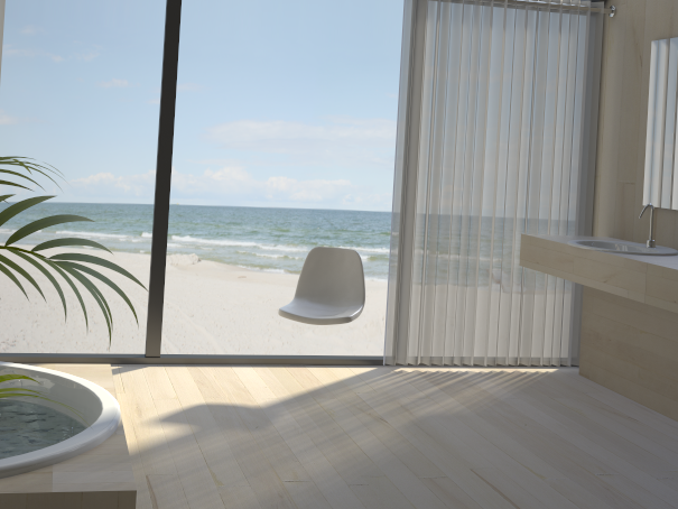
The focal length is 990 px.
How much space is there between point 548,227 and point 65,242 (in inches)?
172

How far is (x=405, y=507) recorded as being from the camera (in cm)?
349

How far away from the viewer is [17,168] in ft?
47.9

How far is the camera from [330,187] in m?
15.7

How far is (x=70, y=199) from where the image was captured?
14951mm

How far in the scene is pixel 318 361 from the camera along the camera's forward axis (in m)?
5.50

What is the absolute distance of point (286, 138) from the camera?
15536 mm

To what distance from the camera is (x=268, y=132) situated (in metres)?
15.5

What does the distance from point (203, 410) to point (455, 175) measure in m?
1.97

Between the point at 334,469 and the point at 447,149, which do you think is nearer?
the point at 334,469

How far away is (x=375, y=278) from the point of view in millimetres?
15876

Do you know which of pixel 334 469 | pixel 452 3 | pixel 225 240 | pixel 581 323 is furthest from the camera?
pixel 225 240

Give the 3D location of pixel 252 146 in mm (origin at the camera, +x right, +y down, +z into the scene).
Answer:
(-1355, -1693, 15482)

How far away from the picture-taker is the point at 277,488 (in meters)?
3.58

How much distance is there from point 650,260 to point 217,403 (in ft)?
6.69

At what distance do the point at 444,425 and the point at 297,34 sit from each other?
11677mm

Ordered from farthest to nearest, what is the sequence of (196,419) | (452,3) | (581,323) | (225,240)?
1. (225,240)
2. (581,323)
3. (452,3)
4. (196,419)

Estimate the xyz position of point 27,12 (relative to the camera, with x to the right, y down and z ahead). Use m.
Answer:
(-4.66, -3.59, 14.35)

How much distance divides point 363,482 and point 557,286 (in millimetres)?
2440

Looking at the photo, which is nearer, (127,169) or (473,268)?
(473,268)

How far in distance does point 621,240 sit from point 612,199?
0.88 feet

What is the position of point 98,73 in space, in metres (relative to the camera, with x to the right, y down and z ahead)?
(-3.69, -2.75, 14.83)

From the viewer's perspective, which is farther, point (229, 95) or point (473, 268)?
point (229, 95)
